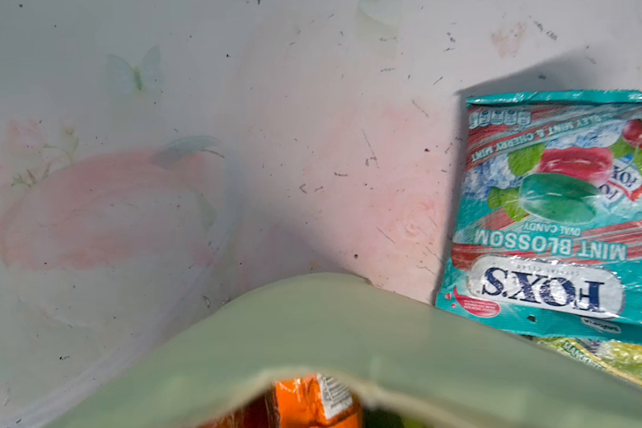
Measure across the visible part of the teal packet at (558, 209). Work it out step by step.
Real size ≈ 15.7 cm
Opposite edges: (547, 336), (569, 91)
Apparent size = √((569 - 547)² + (336 - 91)²) = 246 px
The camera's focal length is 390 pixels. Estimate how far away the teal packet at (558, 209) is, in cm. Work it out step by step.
Depth = focal length · real size / apparent size = 390 · 15.7 / 246 = 24.9 cm
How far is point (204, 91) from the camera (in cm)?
29.6
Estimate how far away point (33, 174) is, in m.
0.291
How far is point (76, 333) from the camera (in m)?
0.291
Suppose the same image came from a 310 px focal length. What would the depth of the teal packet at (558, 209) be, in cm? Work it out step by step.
Depth = focal length · real size / apparent size = 310 · 15.7 / 246 = 19.8 cm
